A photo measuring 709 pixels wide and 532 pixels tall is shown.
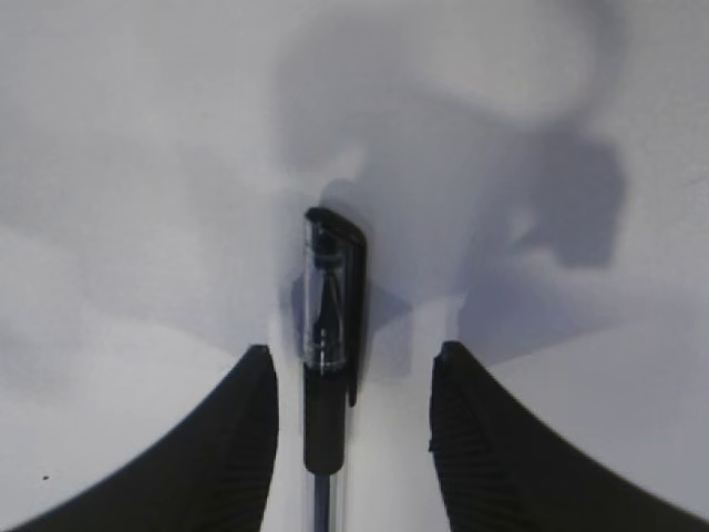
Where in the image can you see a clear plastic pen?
[329, 321]

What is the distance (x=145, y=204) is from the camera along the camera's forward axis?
0.398 ft

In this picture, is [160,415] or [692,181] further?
[160,415]

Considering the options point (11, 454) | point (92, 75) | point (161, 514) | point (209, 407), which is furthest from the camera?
point (11, 454)

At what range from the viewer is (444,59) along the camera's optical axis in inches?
4.06

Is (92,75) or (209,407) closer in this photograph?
(209,407)

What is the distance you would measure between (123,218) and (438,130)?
0.072 metres

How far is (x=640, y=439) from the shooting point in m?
0.134

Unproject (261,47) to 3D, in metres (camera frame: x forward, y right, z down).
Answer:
(0.105, -0.018, -0.038)

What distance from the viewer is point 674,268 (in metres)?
0.115

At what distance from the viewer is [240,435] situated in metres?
0.086

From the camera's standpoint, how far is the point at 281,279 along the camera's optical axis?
12.5cm

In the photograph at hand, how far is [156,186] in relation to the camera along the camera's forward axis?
0.119 m

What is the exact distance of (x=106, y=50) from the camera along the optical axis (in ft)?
0.357

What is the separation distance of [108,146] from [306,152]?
4.3 centimetres

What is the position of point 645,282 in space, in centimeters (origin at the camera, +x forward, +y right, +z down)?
(11.7, 6.2, 0.8)

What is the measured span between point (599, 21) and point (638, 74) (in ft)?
0.041
